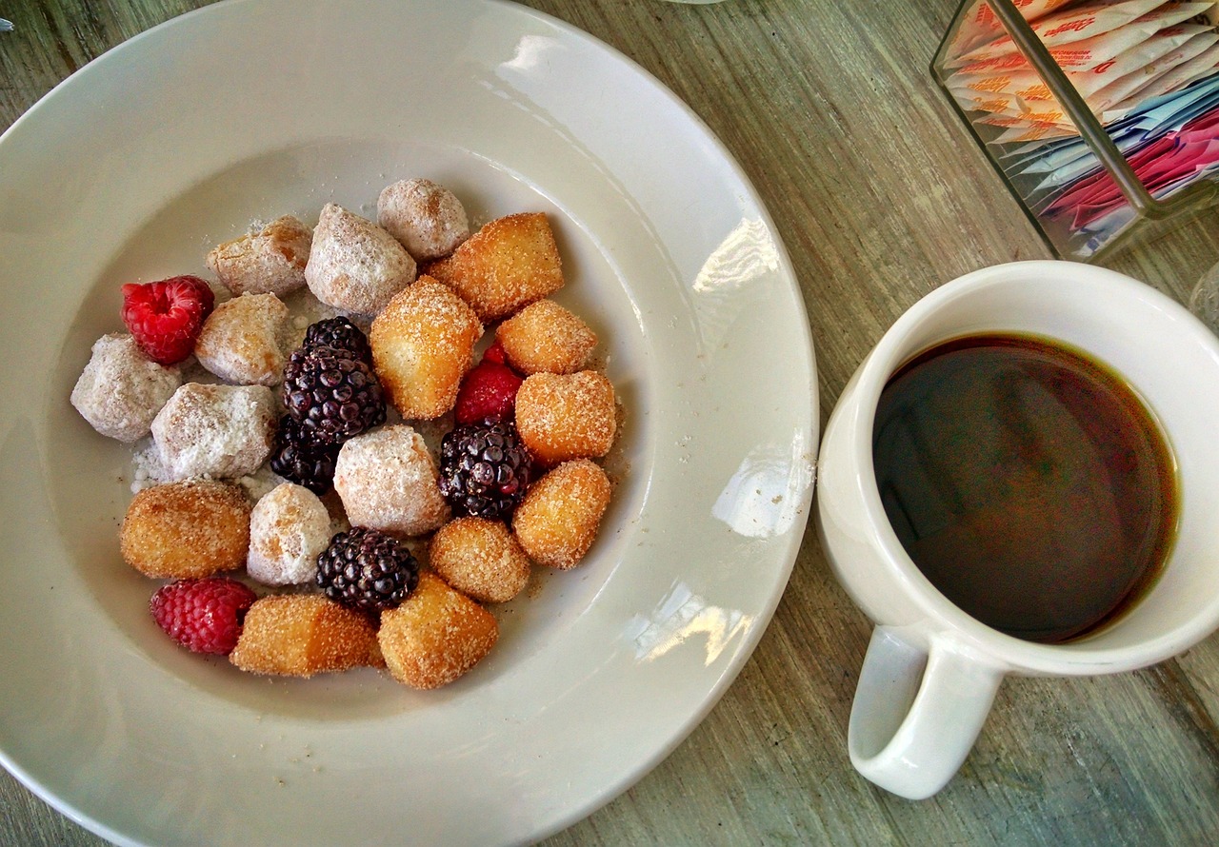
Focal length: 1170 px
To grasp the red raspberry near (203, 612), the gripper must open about 18 millimeters.
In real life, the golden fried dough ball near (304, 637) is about 33 millimeters long.
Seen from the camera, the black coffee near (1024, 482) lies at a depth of 270 millimeters.
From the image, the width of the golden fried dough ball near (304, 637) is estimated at 20 millimeters.
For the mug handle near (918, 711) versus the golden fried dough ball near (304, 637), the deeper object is the golden fried dough ball.
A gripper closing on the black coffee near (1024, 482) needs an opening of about 74 millimeters.
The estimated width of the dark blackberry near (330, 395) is 23 millimeters.
